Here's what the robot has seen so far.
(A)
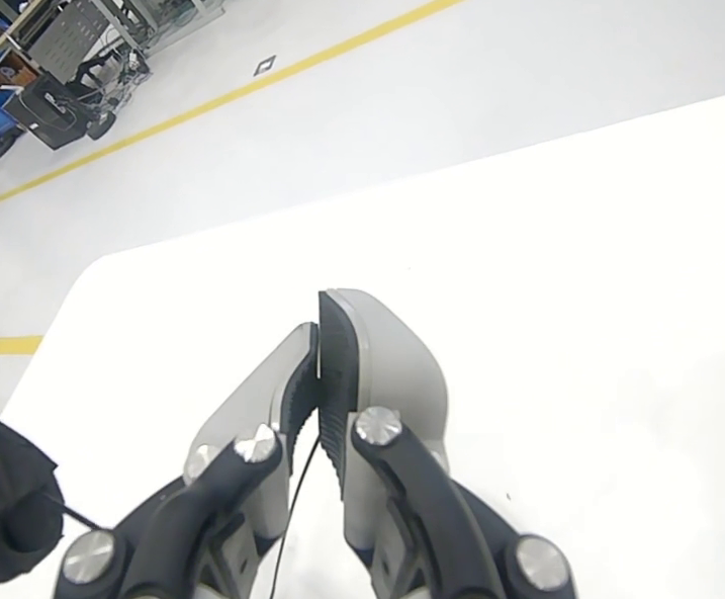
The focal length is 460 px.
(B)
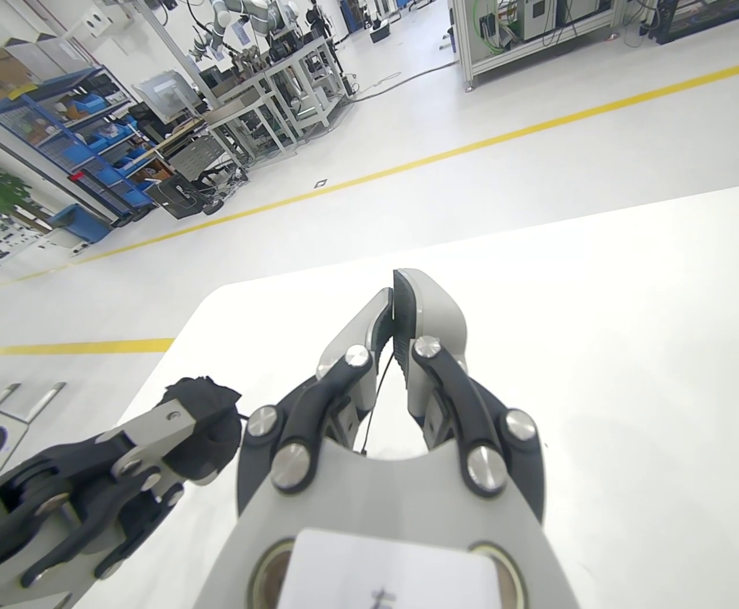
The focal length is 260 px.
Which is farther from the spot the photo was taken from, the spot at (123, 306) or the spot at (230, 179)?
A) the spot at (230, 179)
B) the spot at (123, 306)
A
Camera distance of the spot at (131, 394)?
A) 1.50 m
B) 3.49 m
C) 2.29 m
A
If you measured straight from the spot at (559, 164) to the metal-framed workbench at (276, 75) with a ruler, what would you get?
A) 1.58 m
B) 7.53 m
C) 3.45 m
C
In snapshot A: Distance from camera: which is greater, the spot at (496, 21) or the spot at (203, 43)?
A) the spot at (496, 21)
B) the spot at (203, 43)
B
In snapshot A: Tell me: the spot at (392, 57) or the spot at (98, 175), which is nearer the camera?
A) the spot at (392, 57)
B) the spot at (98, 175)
A
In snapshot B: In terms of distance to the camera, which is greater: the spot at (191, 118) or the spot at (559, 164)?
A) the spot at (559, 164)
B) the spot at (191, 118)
B
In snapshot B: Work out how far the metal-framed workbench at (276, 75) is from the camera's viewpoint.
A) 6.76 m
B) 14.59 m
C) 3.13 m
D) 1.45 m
C
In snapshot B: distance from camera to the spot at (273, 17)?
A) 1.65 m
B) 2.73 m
B
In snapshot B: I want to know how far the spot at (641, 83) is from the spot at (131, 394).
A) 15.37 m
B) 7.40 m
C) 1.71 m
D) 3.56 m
D
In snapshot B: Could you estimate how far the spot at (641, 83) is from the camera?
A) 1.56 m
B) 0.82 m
A
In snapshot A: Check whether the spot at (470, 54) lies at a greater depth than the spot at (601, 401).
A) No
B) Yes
B
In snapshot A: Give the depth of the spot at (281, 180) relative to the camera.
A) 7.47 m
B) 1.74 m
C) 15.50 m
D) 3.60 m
B
